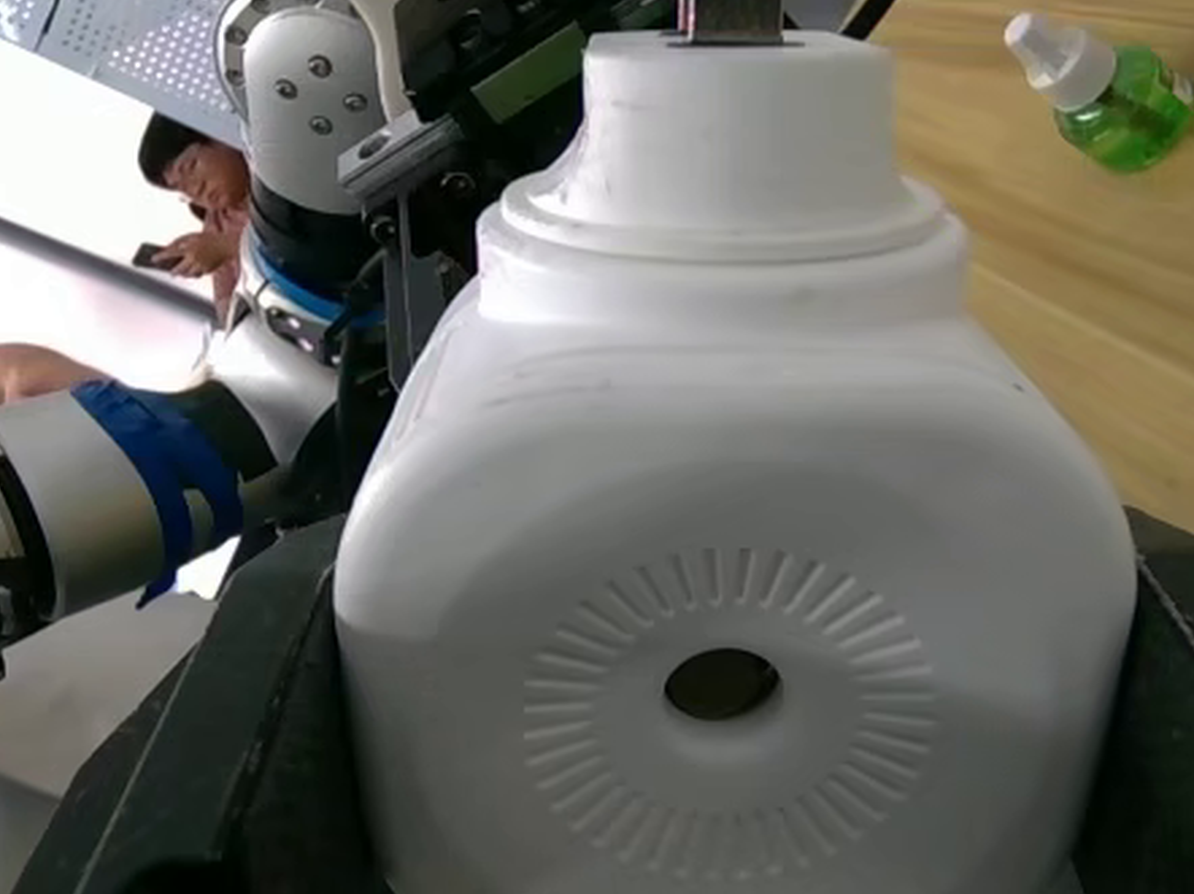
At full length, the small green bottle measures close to 83 mm.
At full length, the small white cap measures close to 44 mm.
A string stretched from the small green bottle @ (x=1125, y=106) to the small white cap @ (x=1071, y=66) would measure 29 mm.
